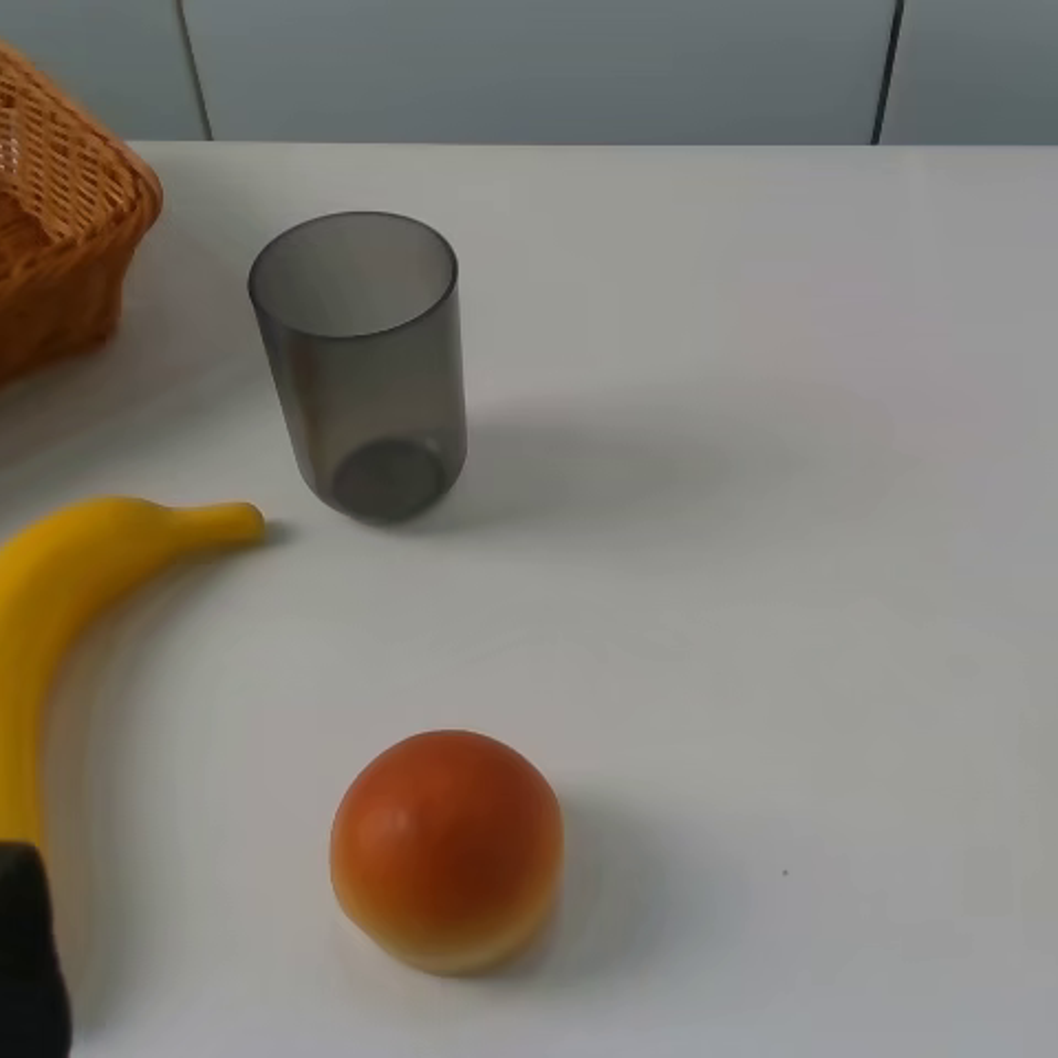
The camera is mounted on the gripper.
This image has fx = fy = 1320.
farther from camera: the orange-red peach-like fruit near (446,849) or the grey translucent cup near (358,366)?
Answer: The grey translucent cup.
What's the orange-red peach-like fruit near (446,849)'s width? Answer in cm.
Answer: 7 centimetres.
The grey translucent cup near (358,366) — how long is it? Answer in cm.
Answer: 11 centimetres.
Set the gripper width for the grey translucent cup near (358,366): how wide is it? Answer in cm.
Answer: 7 centimetres.
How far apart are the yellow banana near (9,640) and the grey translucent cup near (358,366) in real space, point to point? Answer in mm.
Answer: 138 millimetres.
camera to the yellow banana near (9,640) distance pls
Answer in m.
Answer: 0.41 metres.
